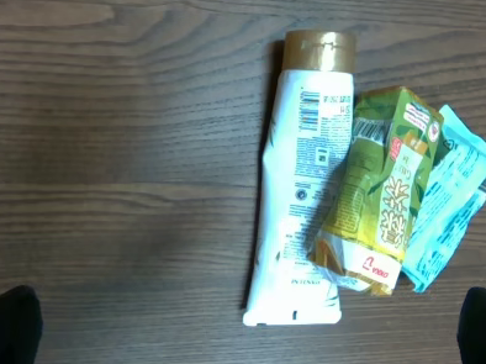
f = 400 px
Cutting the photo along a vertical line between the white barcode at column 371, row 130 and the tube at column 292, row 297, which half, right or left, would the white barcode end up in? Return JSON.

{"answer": "right"}

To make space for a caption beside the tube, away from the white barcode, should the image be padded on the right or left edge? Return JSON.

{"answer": "left"}

